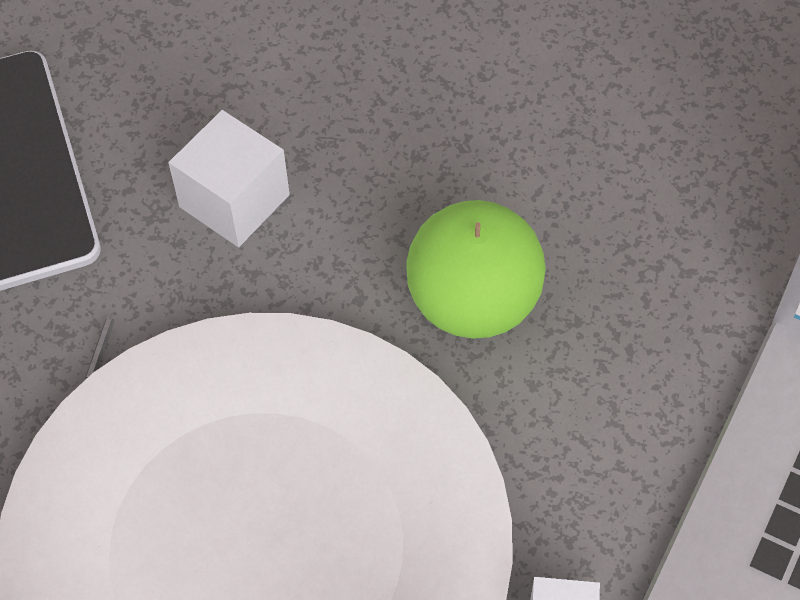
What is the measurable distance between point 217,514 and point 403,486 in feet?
0.301

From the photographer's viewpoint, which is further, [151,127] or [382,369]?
[151,127]

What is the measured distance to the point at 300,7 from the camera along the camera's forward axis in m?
0.942

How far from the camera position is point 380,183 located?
0.879 m

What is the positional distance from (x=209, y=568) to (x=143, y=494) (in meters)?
0.052

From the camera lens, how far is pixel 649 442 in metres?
0.800

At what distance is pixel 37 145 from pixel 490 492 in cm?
32.3

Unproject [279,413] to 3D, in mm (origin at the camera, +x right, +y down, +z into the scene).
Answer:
(-61, 57, 806)

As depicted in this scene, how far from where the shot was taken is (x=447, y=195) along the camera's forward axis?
2.870 ft

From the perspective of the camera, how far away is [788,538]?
2.493 ft

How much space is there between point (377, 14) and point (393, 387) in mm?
251

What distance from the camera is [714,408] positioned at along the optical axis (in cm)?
80.9

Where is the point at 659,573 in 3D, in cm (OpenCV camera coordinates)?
(12.2, 12.9, 75.3)

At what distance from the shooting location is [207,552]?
770 mm

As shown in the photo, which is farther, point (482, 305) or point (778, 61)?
point (778, 61)

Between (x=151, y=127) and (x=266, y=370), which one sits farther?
(x=151, y=127)

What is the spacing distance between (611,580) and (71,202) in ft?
1.150

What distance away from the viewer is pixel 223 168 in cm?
83.4

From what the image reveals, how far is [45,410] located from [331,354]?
0.148 m

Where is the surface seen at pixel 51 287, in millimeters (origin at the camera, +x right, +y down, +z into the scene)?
(-185, -7, 850)

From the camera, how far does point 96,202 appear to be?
0.876 meters
